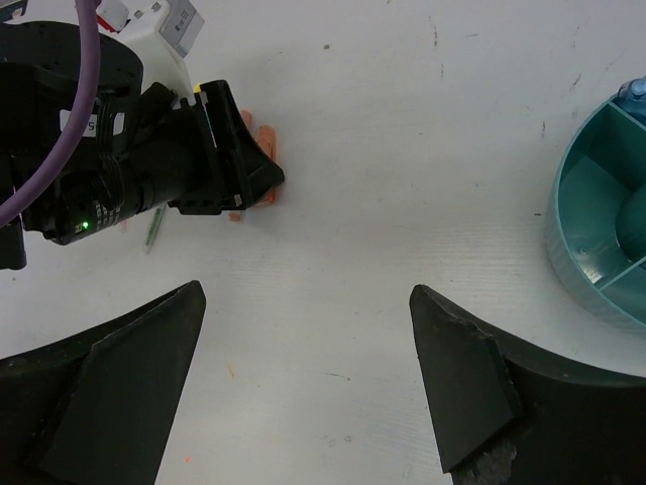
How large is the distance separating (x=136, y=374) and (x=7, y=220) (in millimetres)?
145

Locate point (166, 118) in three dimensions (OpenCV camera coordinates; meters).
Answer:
(-0.118, -0.097, 0.295)

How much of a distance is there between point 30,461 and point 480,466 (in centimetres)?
8.7

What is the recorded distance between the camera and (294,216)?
0.389 meters

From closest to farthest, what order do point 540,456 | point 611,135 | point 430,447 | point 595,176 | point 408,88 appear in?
1. point 540,456
2. point 611,135
3. point 595,176
4. point 430,447
5. point 408,88

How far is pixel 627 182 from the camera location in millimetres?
253

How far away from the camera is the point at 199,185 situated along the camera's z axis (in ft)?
1.027

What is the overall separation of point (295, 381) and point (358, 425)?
0.068 metres

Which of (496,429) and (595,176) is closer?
(496,429)

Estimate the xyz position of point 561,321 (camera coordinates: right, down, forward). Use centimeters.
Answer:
(17.2, 5.3, 28.3)

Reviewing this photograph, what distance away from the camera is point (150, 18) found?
0.263 m

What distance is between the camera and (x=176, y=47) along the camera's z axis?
276mm

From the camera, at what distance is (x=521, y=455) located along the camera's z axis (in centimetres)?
7.0

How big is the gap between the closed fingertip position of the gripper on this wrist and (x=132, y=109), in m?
0.145

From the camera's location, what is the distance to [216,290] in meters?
0.411

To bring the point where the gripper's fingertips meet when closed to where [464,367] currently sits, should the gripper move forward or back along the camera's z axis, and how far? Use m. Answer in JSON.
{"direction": "back", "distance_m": 0.054}

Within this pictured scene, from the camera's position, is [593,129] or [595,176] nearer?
[593,129]

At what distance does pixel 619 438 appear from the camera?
0.166 ft

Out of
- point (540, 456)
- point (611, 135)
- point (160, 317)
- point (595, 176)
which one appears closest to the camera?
point (540, 456)

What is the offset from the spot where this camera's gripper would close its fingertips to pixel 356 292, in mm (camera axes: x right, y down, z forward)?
(36, 22, 200)

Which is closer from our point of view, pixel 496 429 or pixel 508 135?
pixel 496 429

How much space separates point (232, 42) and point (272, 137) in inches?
5.86

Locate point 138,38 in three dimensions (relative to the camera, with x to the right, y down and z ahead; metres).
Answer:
(-0.124, -0.140, 0.262)

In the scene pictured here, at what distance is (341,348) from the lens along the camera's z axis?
13.61 inches

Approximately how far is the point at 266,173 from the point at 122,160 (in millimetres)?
152

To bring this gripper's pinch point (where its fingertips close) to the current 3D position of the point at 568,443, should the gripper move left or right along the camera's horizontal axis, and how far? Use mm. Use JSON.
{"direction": "right", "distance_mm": 43}

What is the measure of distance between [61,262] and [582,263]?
1.925 feet
